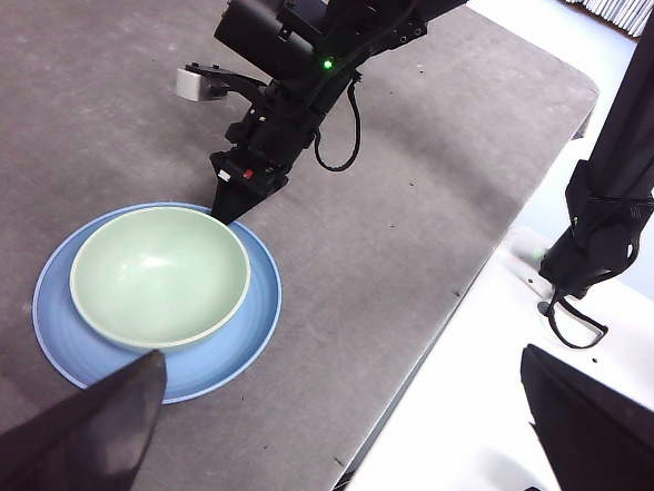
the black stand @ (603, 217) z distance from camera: 47.4cm
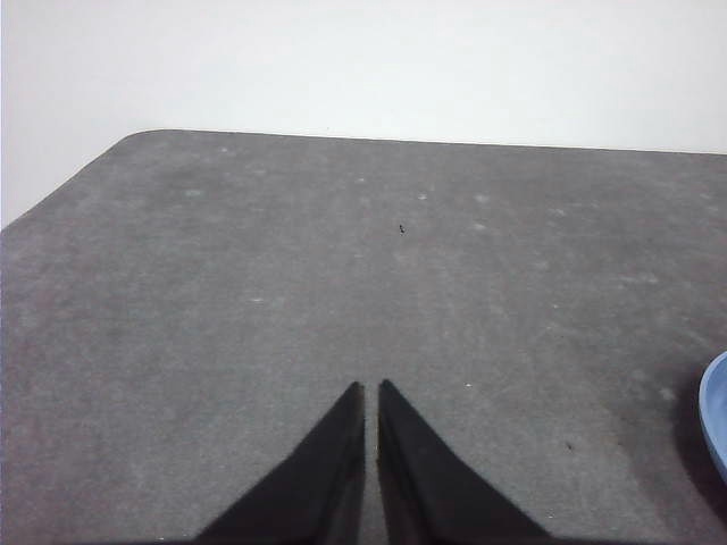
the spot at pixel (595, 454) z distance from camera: 27.0cm
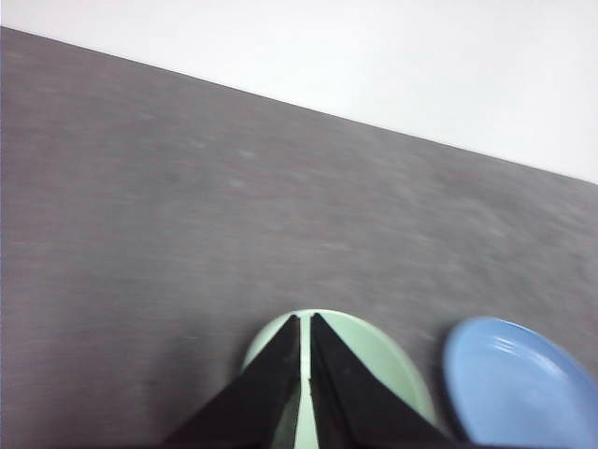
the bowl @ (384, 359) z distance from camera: 34.0cm
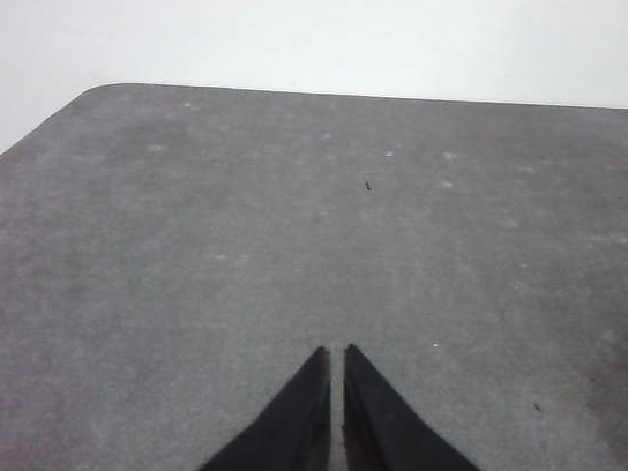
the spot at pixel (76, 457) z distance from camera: 24.1cm
